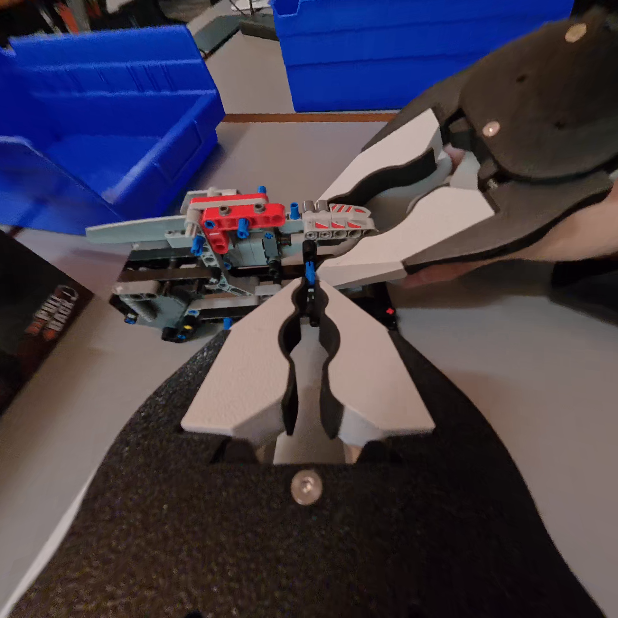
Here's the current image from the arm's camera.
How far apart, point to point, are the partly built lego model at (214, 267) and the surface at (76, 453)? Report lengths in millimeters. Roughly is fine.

146 mm

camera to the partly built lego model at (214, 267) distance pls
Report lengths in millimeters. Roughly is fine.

144 mm

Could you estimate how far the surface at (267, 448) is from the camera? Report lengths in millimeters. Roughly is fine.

145 mm

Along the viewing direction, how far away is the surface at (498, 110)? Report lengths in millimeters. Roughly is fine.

111 mm

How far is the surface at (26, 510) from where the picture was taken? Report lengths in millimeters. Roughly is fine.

147 mm

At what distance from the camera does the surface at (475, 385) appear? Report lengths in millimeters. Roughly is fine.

157 mm

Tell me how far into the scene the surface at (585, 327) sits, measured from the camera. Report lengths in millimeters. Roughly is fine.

168 mm

